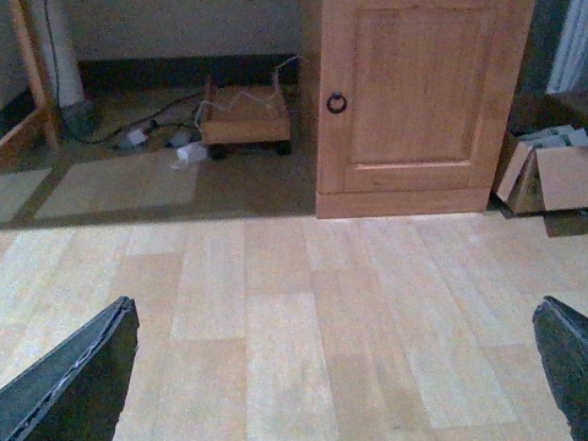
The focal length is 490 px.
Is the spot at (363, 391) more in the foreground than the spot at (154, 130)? Yes
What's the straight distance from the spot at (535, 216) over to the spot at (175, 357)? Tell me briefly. 846 millimetres
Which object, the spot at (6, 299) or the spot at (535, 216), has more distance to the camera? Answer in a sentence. That would be the spot at (535, 216).
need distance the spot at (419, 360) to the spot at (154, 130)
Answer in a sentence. That's roughly 1163 millimetres.
